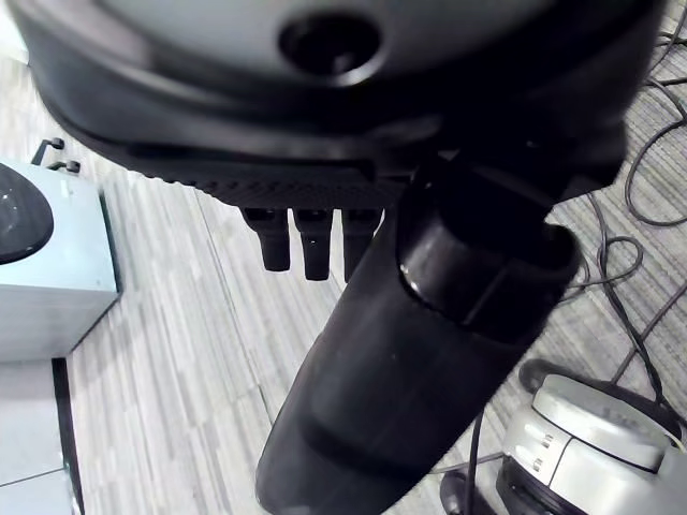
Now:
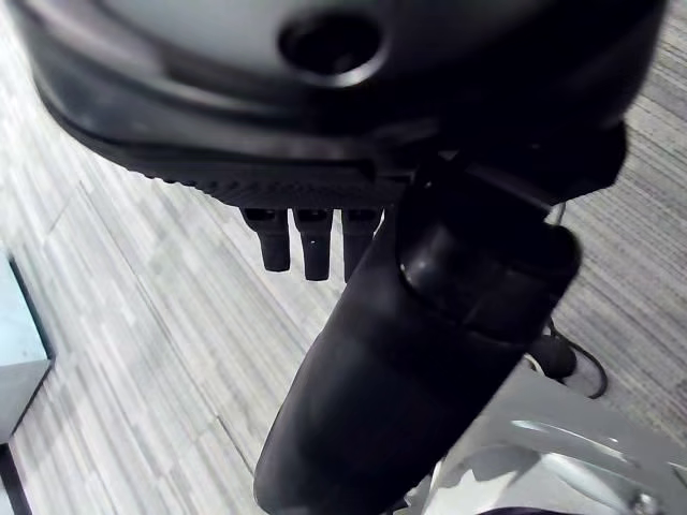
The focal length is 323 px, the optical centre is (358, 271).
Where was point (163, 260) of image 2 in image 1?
[237, 223]
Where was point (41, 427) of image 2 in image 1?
[97, 351]
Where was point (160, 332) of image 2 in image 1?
[221, 291]
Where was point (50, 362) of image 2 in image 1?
[118, 295]
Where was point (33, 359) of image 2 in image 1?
[104, 289]
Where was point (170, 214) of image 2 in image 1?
hidden
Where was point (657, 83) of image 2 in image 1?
out of view
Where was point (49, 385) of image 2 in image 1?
[113, 316]
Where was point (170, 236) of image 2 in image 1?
hidden
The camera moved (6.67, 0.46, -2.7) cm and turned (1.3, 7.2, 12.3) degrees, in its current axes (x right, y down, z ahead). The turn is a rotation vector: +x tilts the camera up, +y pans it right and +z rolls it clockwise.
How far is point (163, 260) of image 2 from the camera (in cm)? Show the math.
In image 1: (237, 223)
Lens distortion: small
Corrected for the turn = (237, 223) rotated by (-1.3, -7.2, -12.3) degrees = (181, 261)
Shift in x = 181 − 163 = 18 px
Pixels from centre = 181 − 358 = -177 px
Depth = (focal length × move right − pixels from centre × move ahead) ÷ shift = (323 × 6.67 − (-177) × (-2.7)) ÷ 18 = (2154.41 − 477.9) ÷ 18 = 1676.51 ÷ 18 = 93.1 cm
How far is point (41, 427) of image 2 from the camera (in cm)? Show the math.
In image 1: (97, 351)
Lens distortion: small
Corrected for the turn = (97, 351) rotated by (-1.3, -7.2, -12.3) degrees = (48, 434)
Shift in x = 48 − 41 = 7 px, too small to triangulate
Depth by eye ≈ 113.0 cm
